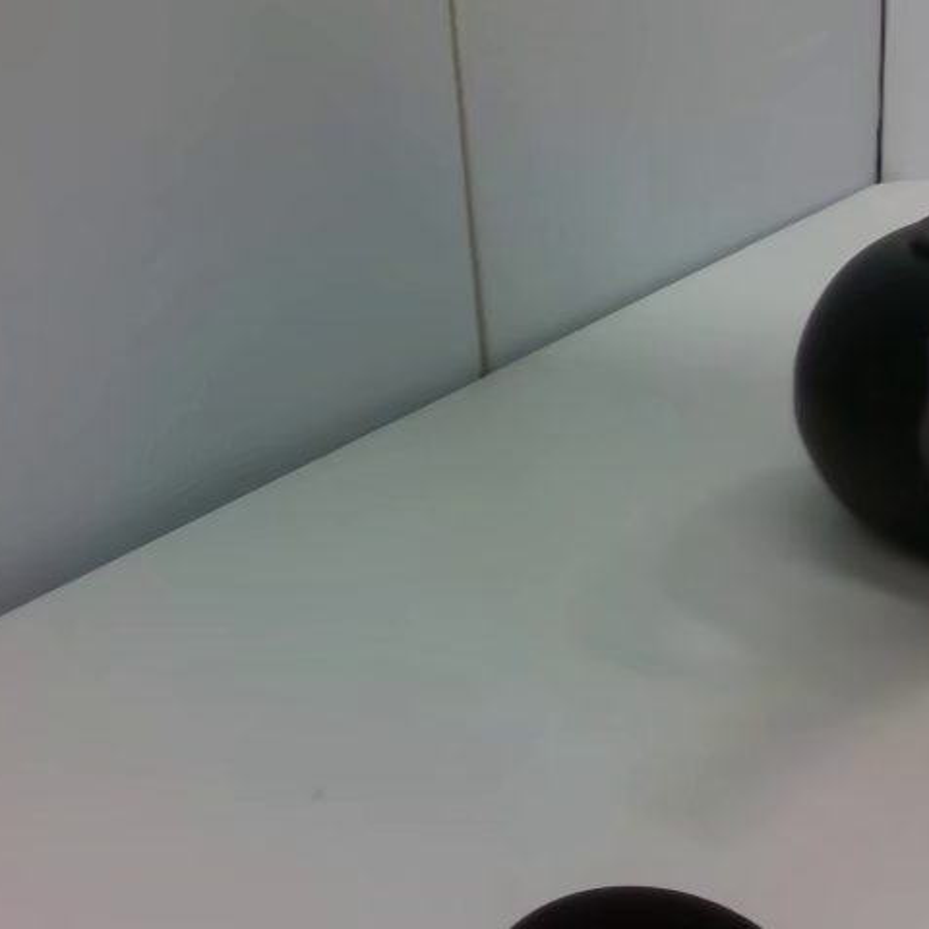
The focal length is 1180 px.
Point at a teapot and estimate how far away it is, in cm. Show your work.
Location: (889, 343)
Opposite edges: (886, 237), (886, 539)
Size in the image = 539 − 237 = 302 px
Physical size ≈ 8.6 cm
Distance from the camera = focal length × physical size ÷ size in the image = 1180 × 8.6 ÷ 302 = 33.6 cm
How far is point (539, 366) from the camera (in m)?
0.547
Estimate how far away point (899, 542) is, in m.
0.339
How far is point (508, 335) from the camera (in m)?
0.558
